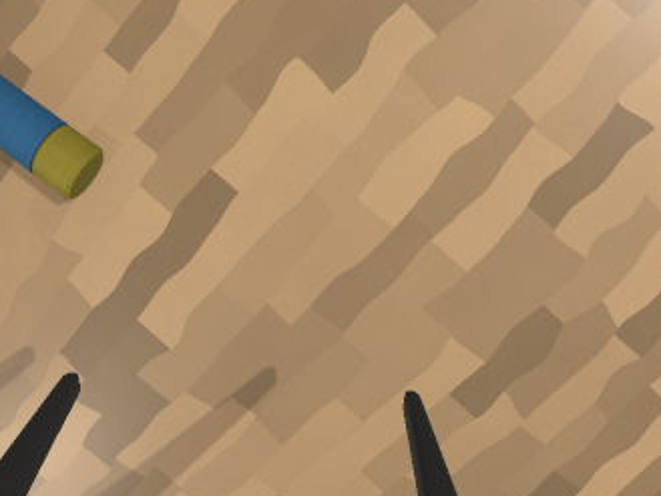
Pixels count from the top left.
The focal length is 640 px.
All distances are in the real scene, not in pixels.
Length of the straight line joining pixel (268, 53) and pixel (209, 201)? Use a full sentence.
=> The estimated distance from pixel (209, 201) to pixel (268, 53) is 4.0 cm.
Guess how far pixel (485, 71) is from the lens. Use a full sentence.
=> The camera sees pixel (485, 71) at a depth of 14.6 cm.
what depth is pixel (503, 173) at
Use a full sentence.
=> Looking through the camera, pixel (503, 173) is about 15.2 cm away.
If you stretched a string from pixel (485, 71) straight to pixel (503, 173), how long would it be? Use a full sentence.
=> The Euclidean distance from pixel (485, 71) to pixel (503, 173) measures 2.5 cm.
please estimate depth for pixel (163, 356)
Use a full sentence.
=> Along the camera's viewing axis, pixel (163, 356) is 17.2 cm out.
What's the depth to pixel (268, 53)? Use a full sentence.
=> From the viewpoint of this photo, pixel (268, 53) is 14.9 cm away.
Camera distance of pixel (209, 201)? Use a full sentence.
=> The image puts pixel (209, 201) at a depth of 16.0 cm.
